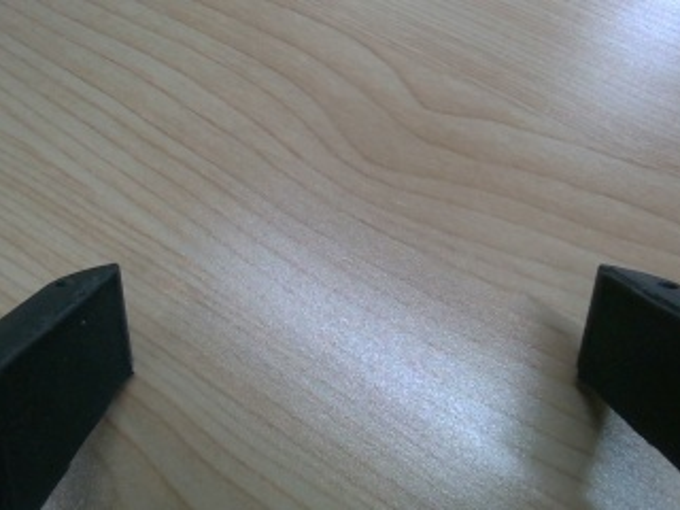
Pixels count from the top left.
The real-world distance between the spot at pixel column 621, row 423 and the spot at pixel column 385, row 347 is approximately 5 centimetres.
Looking at the spot at pixel column 615, row 409 and the spot at pixel column 83, row 185, the one further back is the spot at pixel column 83, row 185.
The depth of the spot at pixel column 583, row 309 is 11 centimetres.
The distance from the camera to the spot at pixel column 385, row 347 is 10 centimetres.
The straight-line distance between the spot at pixel column 638, row 30 and the spot at pixel column 83, row 185 is 17 centimetres.
